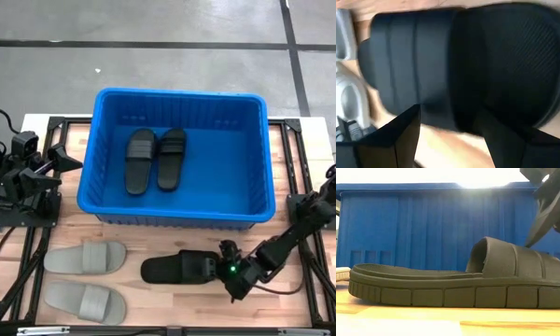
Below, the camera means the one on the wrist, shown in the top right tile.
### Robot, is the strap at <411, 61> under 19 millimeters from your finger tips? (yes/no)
No.

